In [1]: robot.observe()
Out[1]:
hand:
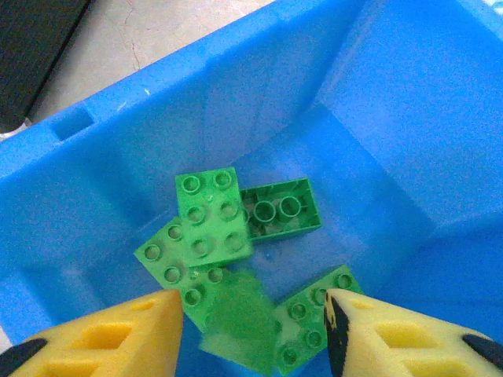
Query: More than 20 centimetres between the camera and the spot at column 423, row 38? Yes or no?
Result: no
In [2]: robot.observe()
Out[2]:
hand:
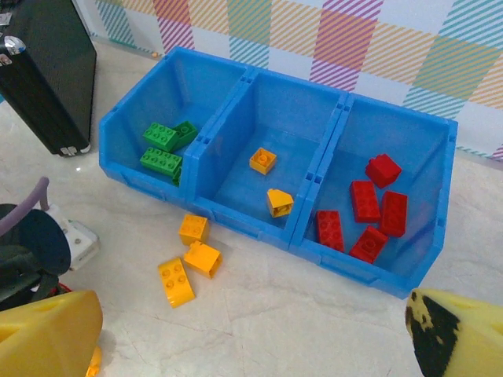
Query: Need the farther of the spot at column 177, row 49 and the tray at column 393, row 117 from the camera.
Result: the spot at column 177, row 49
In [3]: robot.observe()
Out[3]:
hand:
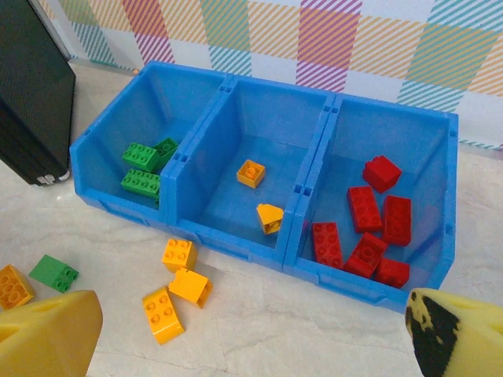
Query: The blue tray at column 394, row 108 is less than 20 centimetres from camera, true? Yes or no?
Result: no
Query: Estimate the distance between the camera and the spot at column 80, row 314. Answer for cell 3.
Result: 8.4 centimetres
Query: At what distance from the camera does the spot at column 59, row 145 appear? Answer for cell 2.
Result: 50.4 centimetres
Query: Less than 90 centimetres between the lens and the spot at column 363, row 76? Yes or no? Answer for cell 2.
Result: yes
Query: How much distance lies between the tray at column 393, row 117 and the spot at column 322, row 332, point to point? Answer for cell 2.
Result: 31.0 centimetres
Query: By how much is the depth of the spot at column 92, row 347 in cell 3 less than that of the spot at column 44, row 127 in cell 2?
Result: 37.8 centimetres
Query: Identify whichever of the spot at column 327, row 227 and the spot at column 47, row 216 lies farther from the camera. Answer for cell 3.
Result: the spot at column 47, row 216
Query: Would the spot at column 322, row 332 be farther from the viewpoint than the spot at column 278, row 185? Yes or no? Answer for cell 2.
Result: no
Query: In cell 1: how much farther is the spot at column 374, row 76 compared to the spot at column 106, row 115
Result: 9.2 centimetres
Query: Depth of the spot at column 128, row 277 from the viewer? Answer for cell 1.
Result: 18.1 centimetres
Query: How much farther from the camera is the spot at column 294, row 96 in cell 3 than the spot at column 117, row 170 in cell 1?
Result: 31.8 centimetres
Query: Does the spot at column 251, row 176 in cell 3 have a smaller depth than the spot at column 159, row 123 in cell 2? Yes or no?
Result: yes
